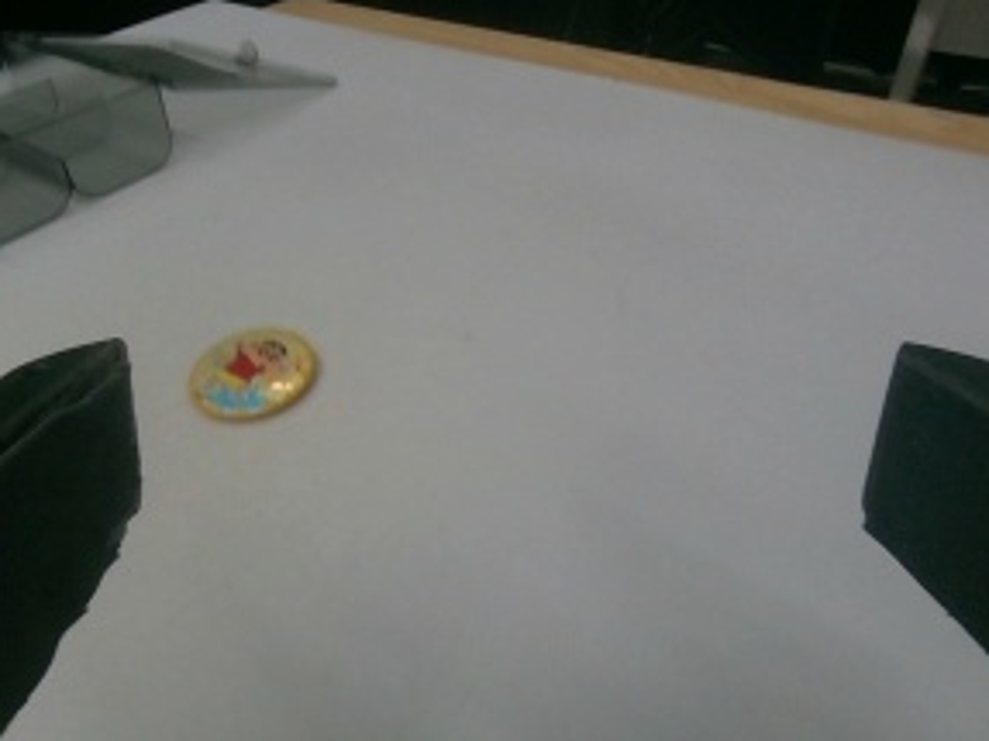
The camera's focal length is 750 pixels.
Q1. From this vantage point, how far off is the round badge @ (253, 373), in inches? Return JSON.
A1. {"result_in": 10.2}

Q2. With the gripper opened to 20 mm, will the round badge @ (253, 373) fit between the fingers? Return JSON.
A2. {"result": false}

